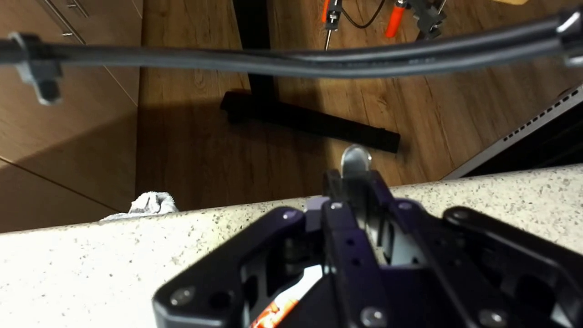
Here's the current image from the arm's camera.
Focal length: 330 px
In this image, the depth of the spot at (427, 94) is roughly 1.34 meters.
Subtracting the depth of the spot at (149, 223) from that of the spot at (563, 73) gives 1.06 meters.
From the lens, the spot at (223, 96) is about 1.23 meters away.
